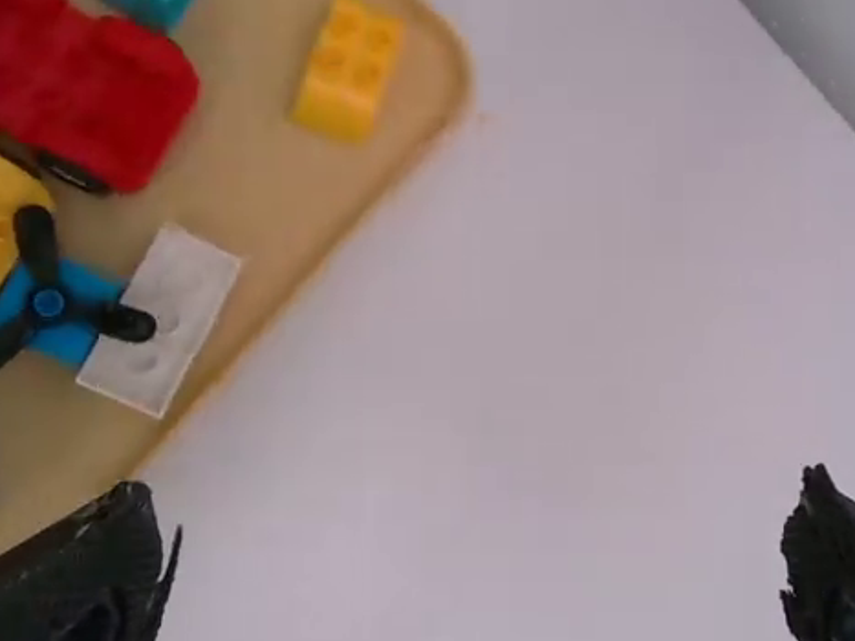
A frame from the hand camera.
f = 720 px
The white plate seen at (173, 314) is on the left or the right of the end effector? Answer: left
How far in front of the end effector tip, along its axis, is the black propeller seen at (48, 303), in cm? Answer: 13.6 cm
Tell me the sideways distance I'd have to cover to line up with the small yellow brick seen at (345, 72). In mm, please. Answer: left: 50 mm
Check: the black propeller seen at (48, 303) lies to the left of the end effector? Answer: yes
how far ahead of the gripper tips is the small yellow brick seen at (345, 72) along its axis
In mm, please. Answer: 226 mm
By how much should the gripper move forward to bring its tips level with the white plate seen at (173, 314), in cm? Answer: 15.6 cm
